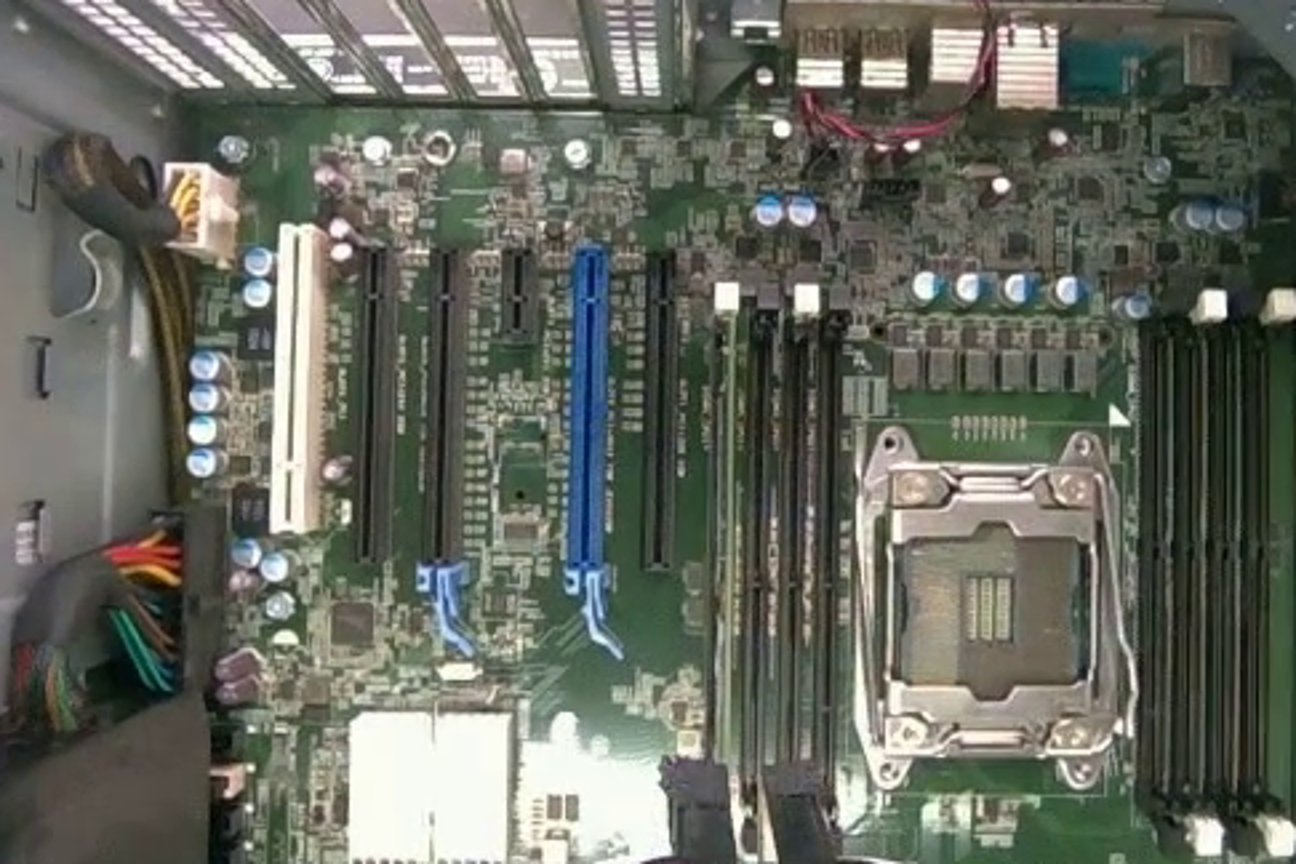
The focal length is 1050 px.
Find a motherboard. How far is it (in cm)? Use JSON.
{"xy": [732, 438], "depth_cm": 30.5}
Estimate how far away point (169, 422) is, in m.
0.30
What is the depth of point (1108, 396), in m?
0.31
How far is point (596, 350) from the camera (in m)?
0.30
